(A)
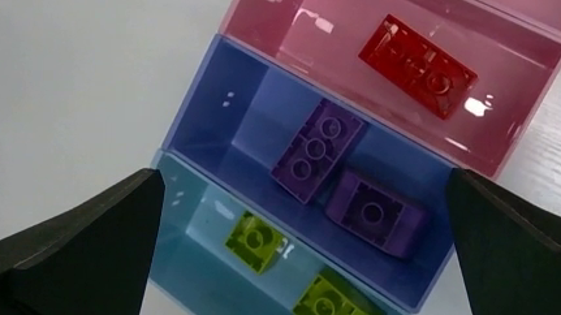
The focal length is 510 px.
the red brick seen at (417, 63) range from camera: 11.9 inches
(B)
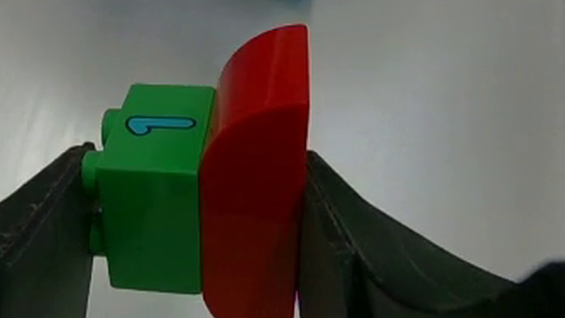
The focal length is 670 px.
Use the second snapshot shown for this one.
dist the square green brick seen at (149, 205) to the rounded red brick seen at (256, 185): 0.8 inches
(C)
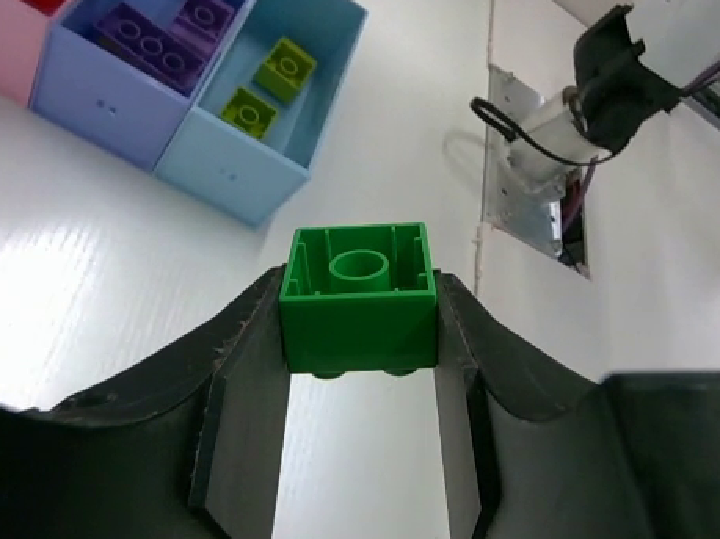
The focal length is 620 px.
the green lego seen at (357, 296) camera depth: 4.8 inches
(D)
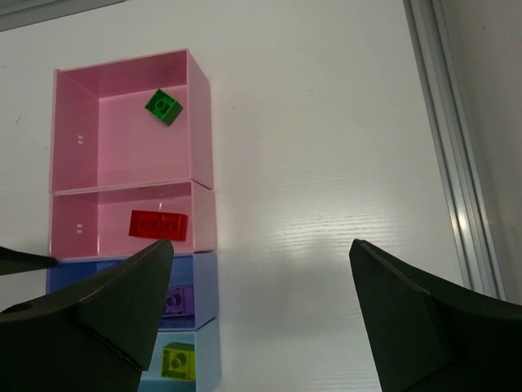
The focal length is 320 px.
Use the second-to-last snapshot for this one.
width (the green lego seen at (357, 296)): 1.2 inches
